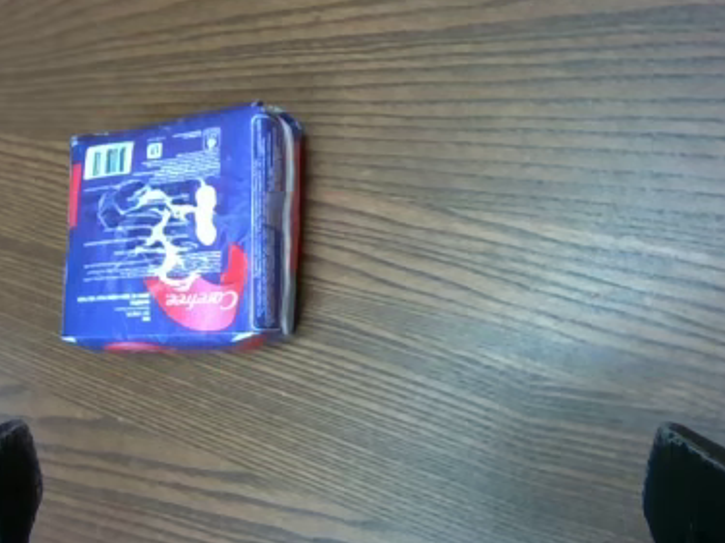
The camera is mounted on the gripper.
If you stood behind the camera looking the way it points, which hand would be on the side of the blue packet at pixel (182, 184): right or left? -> Left
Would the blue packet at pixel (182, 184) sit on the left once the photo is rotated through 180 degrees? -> No
